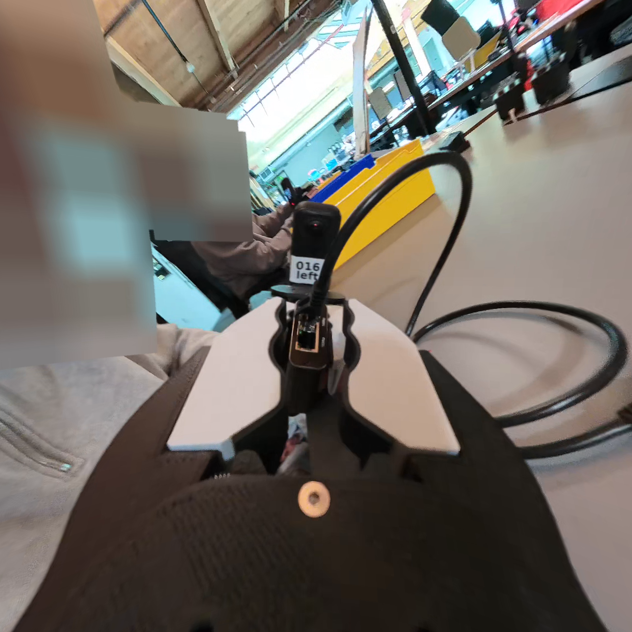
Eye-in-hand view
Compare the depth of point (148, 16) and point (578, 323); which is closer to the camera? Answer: It looks like point (578, 323) is nearer.
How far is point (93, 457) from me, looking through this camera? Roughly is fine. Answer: Depth: 23 cm.
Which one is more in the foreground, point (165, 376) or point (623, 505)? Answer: Point (623, 505) is closest.
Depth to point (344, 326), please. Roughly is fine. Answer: Roughly 12 cm.
